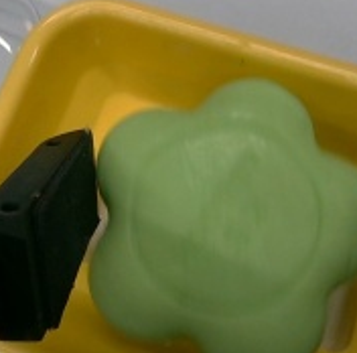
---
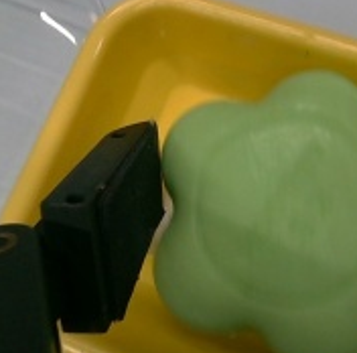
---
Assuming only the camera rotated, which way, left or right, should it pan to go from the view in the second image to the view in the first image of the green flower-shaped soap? Right
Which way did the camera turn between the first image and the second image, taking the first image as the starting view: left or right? Left
